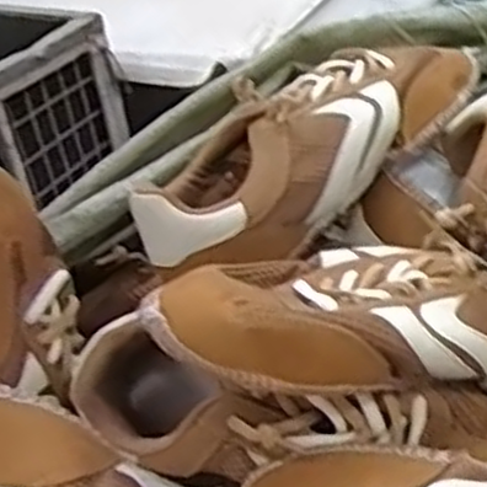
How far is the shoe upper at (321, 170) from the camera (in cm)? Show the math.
Endpoints: (162, 278), (422, 46)
True span ≈ 19.6 cm
Apparent span = √((422 − 162)² + (278 − 46)²) = 348 px
Focal length ≈ 870 px
Distance from the camera = focal length × true span / apparent span = 870 × 19.6 / 348 = 49.0 cm
